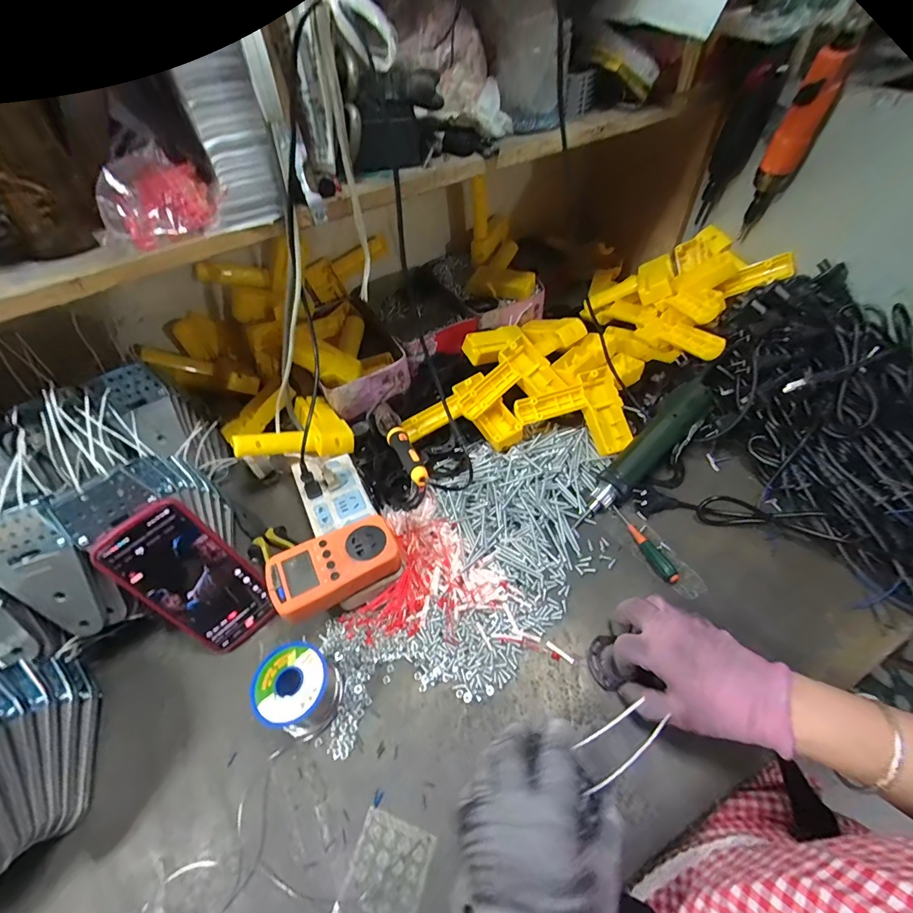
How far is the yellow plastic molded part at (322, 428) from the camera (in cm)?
56.3
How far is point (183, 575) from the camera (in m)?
0.400
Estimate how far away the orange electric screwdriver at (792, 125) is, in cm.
51.9
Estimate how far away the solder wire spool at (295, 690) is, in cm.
38.4
